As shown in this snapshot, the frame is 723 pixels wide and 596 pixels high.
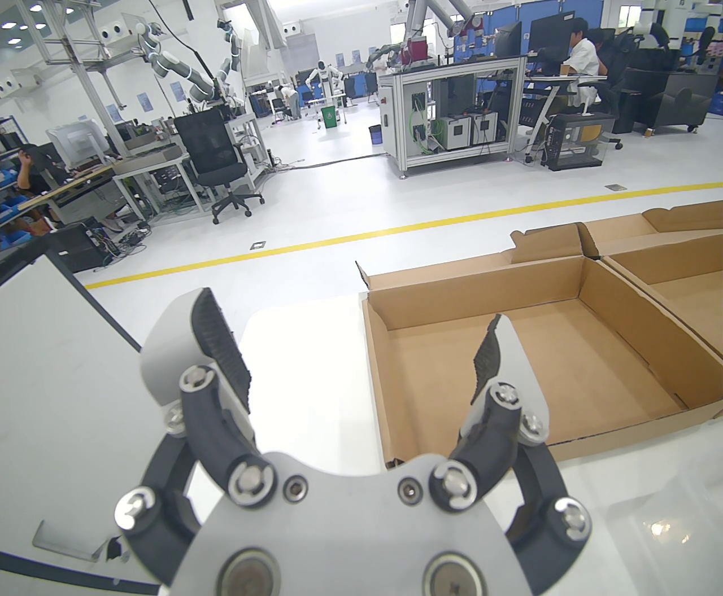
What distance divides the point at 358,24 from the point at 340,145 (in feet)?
7.73

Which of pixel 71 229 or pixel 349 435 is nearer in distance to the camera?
pixel 349 435

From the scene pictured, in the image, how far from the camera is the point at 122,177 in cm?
301.9

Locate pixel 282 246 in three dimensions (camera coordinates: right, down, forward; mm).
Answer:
(-571, -452, 2210)

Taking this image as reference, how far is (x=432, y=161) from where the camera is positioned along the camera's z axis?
2.81 meters

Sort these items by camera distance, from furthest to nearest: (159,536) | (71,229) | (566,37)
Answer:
(71,229)
(566,37)
(159,536)

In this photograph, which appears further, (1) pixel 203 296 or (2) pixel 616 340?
(2) pixel 616 340

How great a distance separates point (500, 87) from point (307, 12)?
4.18 m

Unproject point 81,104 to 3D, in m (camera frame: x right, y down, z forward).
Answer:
(-3.810, -2.775, 3.381)

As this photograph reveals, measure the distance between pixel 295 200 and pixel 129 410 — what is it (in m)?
2.79

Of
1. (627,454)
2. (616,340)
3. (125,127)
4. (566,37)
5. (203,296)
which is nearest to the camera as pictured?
(203,296)

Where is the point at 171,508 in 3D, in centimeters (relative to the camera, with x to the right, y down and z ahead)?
(-4.4, 5.0, 6.2)

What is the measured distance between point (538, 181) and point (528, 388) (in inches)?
116.11

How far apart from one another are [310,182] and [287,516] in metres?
3.58

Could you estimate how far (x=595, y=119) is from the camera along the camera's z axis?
88.11 inches

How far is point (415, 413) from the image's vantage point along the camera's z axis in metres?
0.30

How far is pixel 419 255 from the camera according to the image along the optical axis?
5.917ft

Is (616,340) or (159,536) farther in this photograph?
(616,340)

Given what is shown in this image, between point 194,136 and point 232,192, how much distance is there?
667 mm

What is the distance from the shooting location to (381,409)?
0.24 metres

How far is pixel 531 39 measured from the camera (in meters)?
2.39

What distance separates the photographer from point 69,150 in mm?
2833

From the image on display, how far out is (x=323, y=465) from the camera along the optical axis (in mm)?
287
